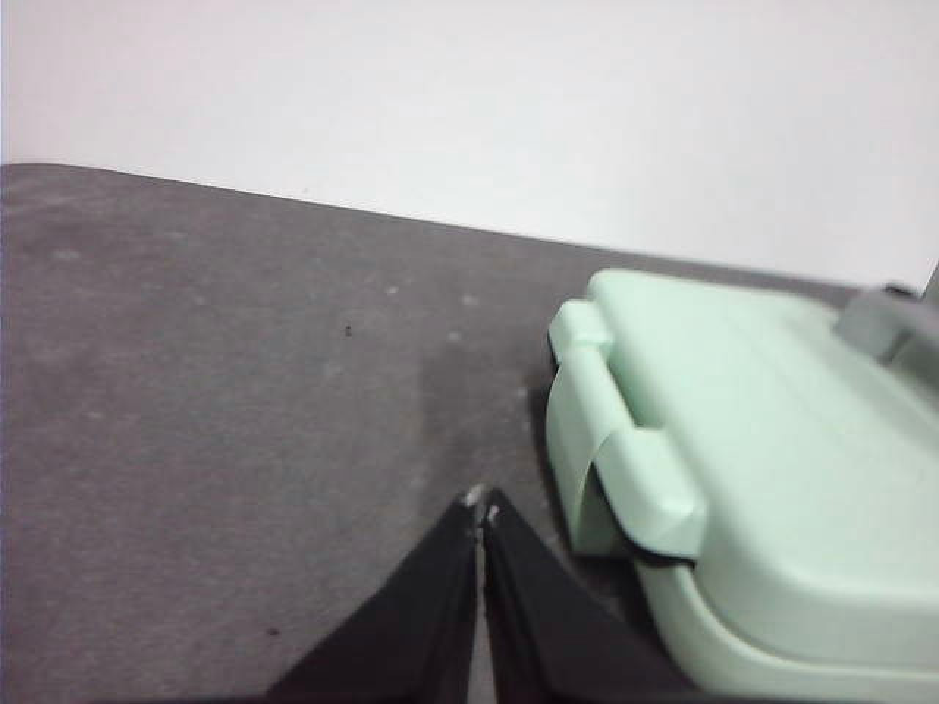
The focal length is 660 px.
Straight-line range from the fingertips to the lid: 17.2 cm.
